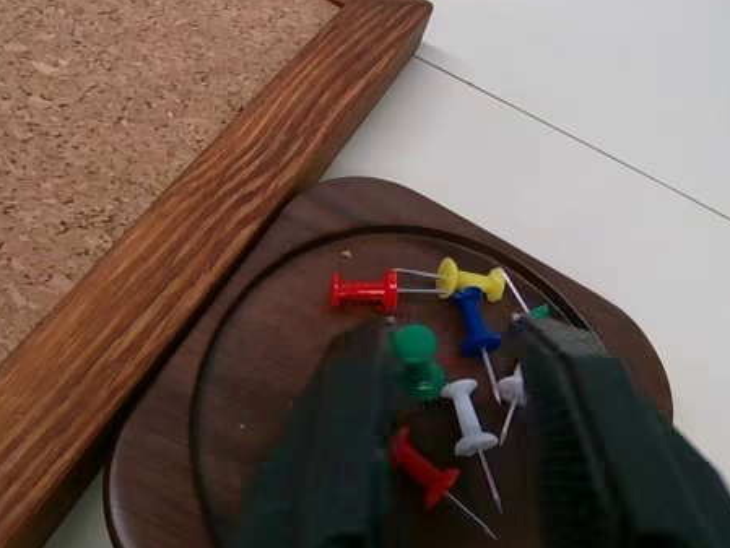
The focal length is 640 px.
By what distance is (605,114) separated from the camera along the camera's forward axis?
194 mm

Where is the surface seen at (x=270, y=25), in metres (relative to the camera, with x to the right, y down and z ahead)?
(-0.023, -0.060, 0.155)

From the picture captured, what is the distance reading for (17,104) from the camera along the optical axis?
0.12 meters

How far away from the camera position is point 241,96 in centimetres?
14.0

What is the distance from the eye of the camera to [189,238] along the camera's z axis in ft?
0.38

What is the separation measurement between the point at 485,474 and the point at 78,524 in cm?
6.9

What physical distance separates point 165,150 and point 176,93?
0.02 metres

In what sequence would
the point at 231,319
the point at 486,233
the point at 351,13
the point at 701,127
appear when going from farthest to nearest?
the point at 701,127, the point at 351,13, the point at 486,233, the point at 231,319

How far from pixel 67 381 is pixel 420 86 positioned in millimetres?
120

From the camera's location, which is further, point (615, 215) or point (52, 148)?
point (615, 215)

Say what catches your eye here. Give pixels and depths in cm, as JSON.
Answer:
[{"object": "tray", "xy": [269, 378], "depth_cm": 11.2}]

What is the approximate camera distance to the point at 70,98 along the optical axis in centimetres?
12.8

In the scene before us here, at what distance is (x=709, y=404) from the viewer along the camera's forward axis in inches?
5.82

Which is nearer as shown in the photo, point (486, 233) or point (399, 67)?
point (486, 233)

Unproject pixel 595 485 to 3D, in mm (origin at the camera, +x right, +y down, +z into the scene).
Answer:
(23, 21, 63)

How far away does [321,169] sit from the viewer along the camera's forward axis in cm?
14.5

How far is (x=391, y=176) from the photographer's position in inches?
6.15
